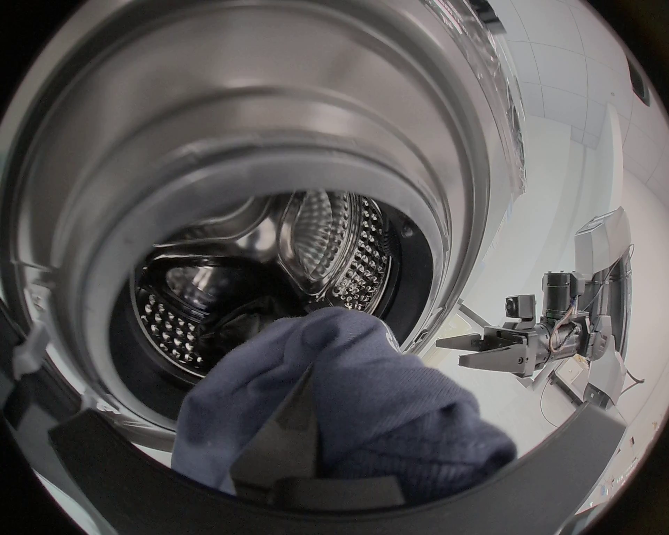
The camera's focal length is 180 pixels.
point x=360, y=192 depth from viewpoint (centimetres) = 8
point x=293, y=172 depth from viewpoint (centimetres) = 6
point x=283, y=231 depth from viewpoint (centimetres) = 37
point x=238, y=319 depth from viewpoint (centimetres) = 28
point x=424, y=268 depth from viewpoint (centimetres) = 17
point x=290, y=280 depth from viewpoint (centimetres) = 42
